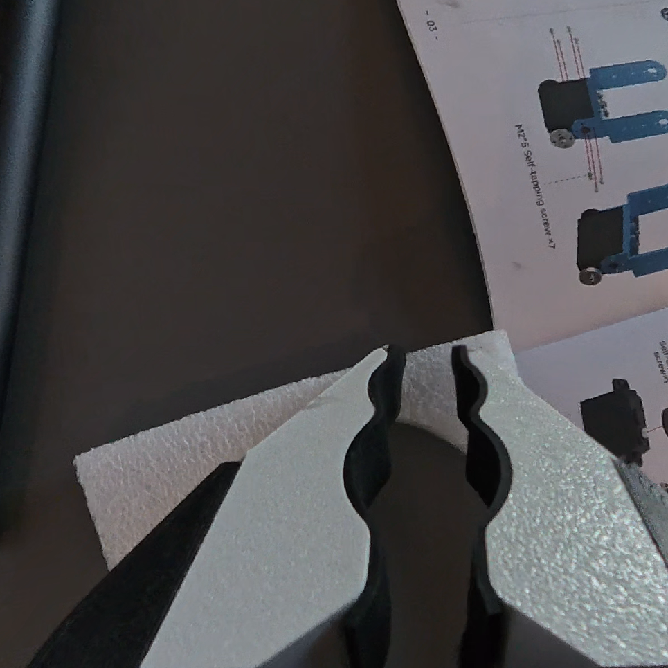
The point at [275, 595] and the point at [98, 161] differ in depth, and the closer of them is the point at [275, 595].
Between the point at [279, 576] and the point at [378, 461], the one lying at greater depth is the point at [378, 461].
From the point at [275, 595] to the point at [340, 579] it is 0.3 in.
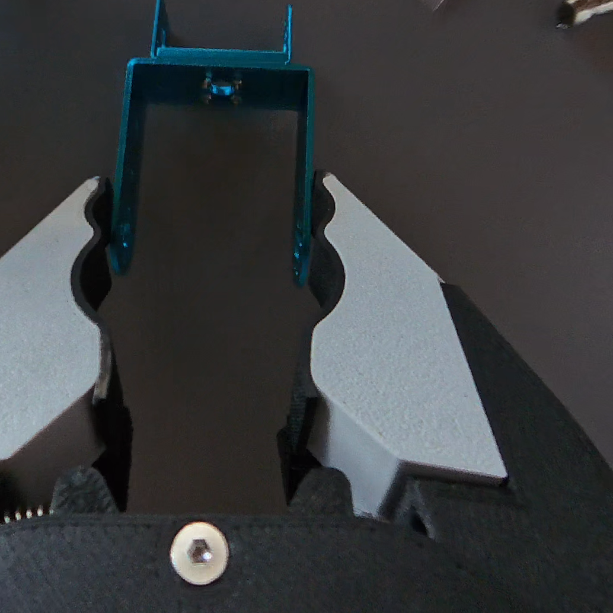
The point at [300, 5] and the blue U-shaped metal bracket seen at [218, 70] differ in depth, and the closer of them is the blue U-shaped metal bracket seen at [218, 70].
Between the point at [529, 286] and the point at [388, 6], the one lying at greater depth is the point at [529, 286].
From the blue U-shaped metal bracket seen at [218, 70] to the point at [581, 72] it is 5.2 in.
